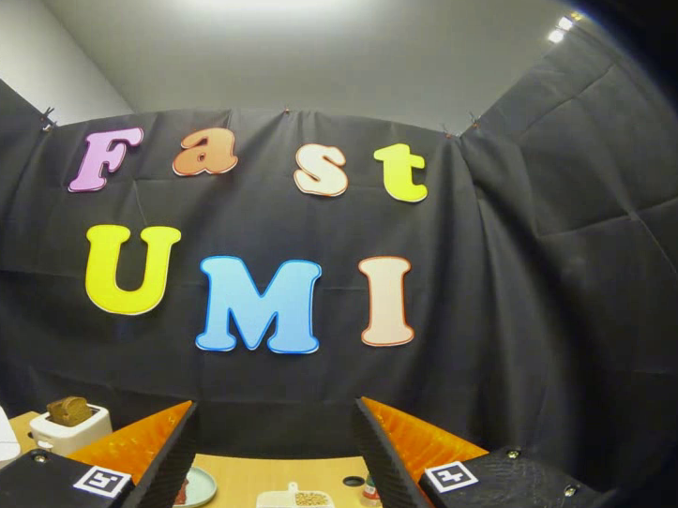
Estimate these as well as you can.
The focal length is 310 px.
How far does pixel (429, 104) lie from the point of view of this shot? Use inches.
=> 82.7 inches.
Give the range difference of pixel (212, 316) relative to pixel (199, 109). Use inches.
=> -8.6 inches.
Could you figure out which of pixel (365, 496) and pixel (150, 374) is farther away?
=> Pixel (150, 374).
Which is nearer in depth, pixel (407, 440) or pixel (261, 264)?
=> Pixel (407, 440).
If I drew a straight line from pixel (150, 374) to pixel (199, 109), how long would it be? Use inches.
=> 44.6 inches.
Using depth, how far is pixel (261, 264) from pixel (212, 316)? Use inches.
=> 8.9 inches.
